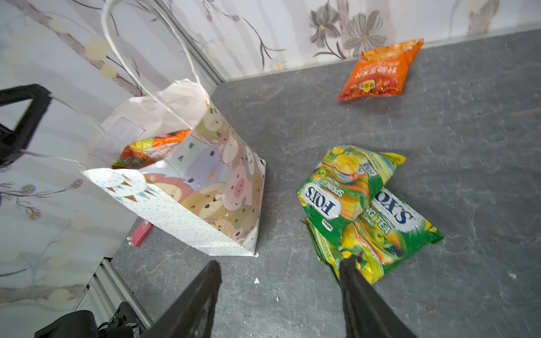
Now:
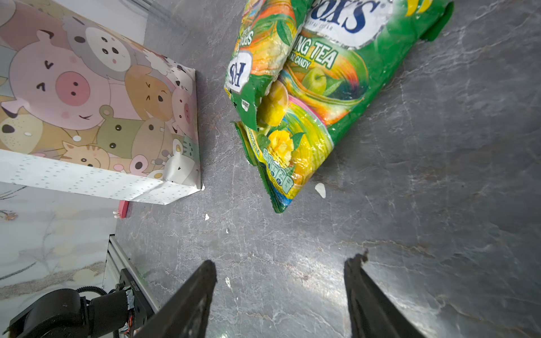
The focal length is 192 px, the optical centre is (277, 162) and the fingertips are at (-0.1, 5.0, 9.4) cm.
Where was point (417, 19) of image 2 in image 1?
[430, 235]
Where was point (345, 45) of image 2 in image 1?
[394, 226]
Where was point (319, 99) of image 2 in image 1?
[379, 248]
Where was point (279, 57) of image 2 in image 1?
[357, 213]
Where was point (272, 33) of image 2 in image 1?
[356, 200]
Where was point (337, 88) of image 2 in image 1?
[389, 246]
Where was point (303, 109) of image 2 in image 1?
[369, 248]
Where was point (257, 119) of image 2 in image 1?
[339, 242]
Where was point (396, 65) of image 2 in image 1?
[417, 249]
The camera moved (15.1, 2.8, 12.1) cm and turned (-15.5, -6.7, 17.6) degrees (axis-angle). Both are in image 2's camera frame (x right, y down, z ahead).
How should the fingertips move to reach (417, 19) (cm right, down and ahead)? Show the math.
Same point in image 1: (430, 235)
Lens distortion: small, but non-square pixels can throw off triangulation
Estimated depth ≈ 9.9 cm
Right of the camera ≈ 7.3 cm
Down from the camera ≈ -7.0 cm
From the fingertips = (right, down, depth) - fingertips = (7.3, -7.0, 9.9) - (-0.1, 5.0, 9.4) = (7.4, -12.0, 0.5) cm
Is that point where the fingertips would close? no
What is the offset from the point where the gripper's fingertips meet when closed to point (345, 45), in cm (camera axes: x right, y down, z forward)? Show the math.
Same point in image 1: (394, 226)
Lens distortion: small, but non-square pixels can throw off triangulation
Estimated depth ≈ 11.9 cm
Right of the camera ≈ 4.2 cm
Down from the camera ≈ -6.8 cm
From the fingertips = (right, down, depth) - fingertips = (4.2, -6.8, 11.9) - (-0.1, 5.0, 9.4) = (4.3, -11.8, 2.5) cm
Is that point where the fingertips would close? no
